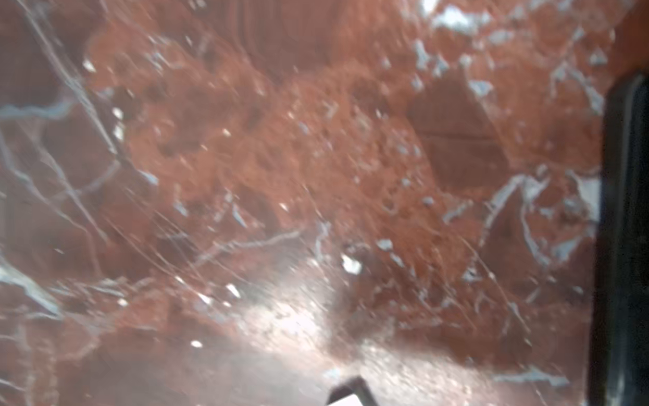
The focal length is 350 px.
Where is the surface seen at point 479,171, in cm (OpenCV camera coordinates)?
(4.5, -0.8, 9.7)

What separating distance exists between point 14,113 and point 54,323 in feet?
0.238

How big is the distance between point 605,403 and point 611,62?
8.9 cm

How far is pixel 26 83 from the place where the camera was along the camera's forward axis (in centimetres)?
13.4

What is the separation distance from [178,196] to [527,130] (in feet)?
0.359

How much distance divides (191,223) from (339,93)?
0.064 m

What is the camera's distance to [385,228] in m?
0.107

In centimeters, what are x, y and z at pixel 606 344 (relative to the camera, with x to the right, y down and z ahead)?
(8.1, 3.8, 8.8)

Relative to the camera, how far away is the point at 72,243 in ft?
0.456

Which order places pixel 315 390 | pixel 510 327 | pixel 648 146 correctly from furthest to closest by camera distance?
pixel 315 390, pixel 510 327, pixel 648 146

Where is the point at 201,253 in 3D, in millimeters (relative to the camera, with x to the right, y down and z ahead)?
(-41, 17, 125)

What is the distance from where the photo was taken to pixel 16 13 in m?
0.131

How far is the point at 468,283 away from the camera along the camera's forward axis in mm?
102

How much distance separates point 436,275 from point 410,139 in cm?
3.9

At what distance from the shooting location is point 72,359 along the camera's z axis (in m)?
0.148

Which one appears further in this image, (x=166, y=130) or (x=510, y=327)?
(x=166, y=130)

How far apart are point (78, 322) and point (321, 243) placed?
4.00 inches

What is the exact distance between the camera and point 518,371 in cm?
10.1

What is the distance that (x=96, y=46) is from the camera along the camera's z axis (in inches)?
4.92

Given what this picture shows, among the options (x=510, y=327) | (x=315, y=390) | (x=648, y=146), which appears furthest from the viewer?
(x=315, y=390)

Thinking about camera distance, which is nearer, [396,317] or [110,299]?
[396,317]

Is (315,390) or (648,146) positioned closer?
(648,146)

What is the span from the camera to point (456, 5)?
9.4cm
